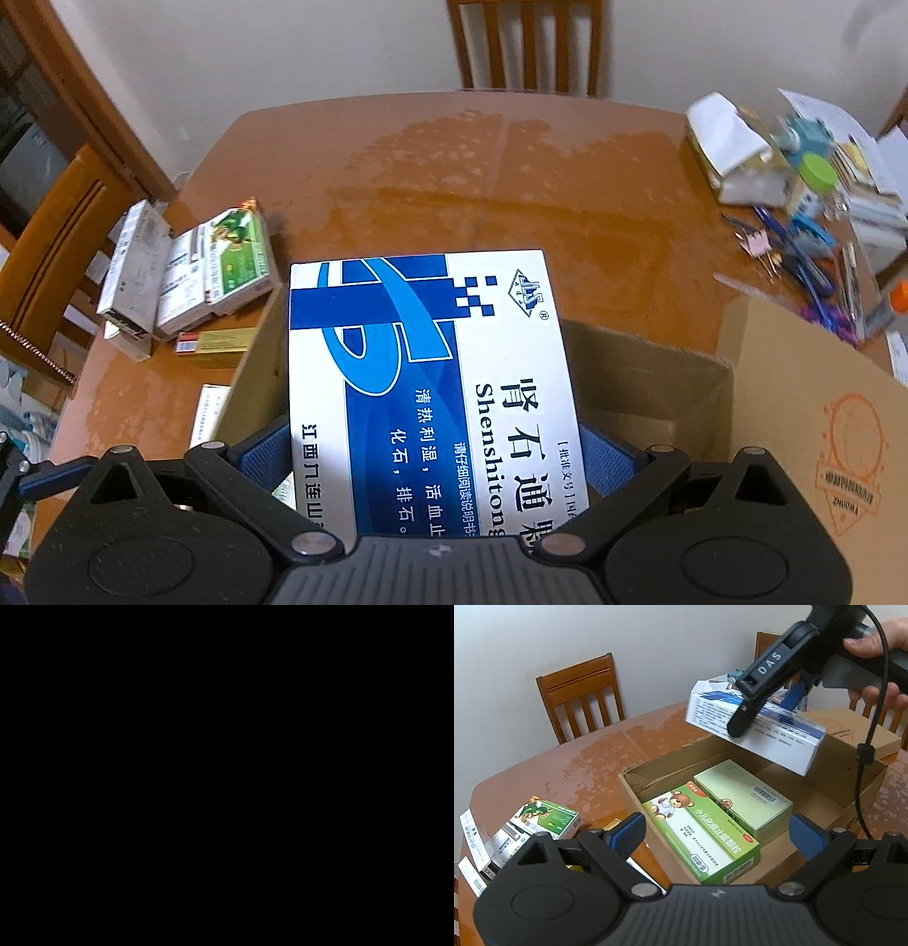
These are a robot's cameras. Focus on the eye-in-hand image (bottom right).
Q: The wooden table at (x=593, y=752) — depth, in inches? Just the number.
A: 21.6
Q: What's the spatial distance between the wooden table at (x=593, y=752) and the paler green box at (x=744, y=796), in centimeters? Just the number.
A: 40.4
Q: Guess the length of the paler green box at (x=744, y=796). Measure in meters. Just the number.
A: 0.142
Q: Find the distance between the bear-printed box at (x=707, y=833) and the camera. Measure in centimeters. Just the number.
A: 28.5
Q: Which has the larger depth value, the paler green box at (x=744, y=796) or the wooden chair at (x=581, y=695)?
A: wooden chair
